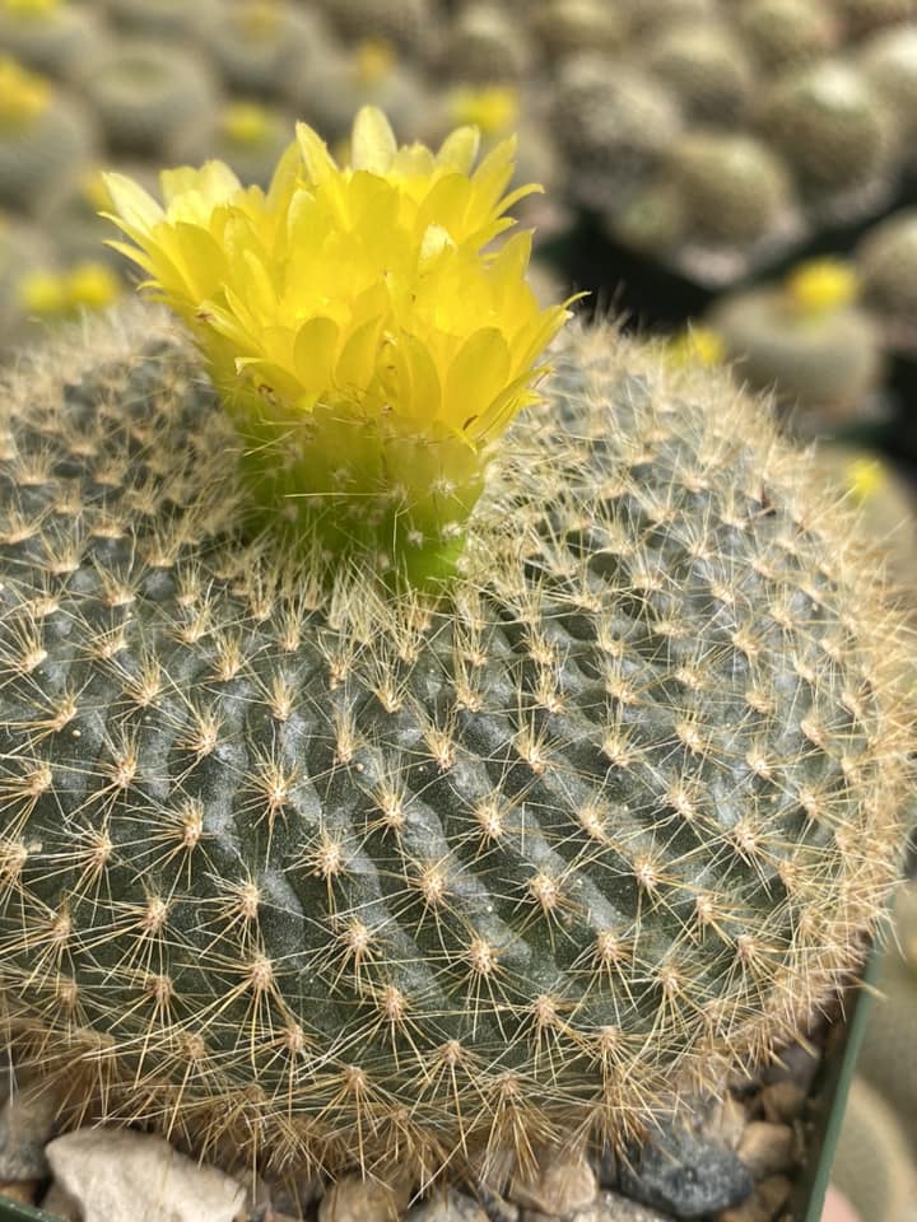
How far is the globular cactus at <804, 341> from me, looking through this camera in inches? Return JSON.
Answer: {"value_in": 21.8}
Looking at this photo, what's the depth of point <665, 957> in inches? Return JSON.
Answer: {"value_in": 10.7}
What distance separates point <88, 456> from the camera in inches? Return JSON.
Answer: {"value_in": 11.8}
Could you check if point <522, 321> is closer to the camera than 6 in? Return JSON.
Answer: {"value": false}
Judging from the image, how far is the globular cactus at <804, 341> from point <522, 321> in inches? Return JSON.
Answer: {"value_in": 11.9}
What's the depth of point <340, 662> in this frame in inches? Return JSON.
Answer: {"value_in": 10.8}
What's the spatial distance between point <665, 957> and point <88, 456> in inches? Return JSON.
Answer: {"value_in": 5.0}
